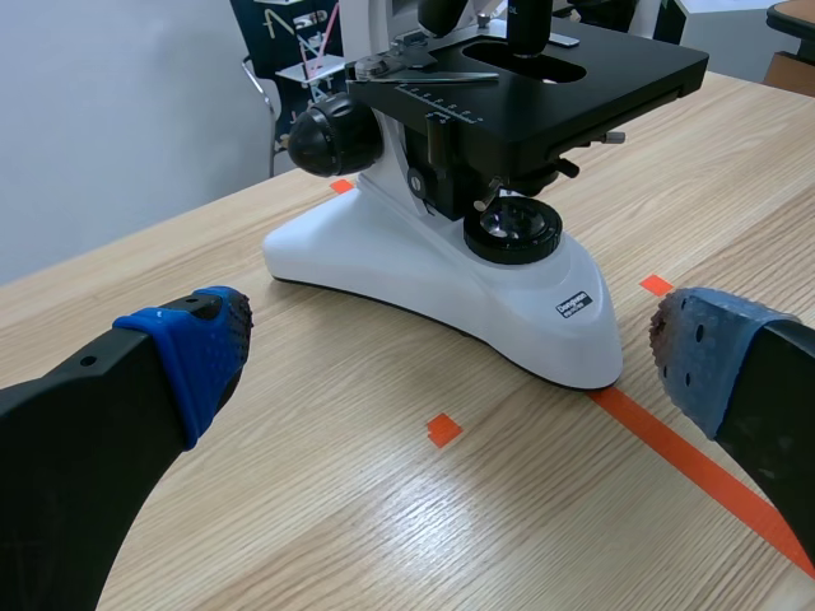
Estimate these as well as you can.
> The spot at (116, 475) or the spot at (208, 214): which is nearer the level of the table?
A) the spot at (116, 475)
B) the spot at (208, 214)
B)
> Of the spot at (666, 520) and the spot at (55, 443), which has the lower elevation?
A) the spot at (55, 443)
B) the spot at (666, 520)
B)
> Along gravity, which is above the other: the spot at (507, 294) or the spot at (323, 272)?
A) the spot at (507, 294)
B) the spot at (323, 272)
A)
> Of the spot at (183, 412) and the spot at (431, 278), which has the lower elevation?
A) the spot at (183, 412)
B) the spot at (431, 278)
B)
